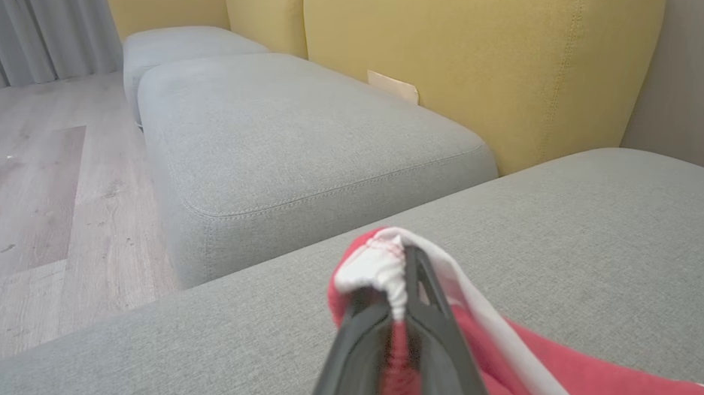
1. what is distance of the yellow backrest near [478, 37] to the camera
Use millimeters.
718
2. What depth does the camera see the wooden floor near [6, 181] at (millimeters)?
1436
3. What's the camera's distance to the spot at pixel [421, 329] (millimeters)?
71
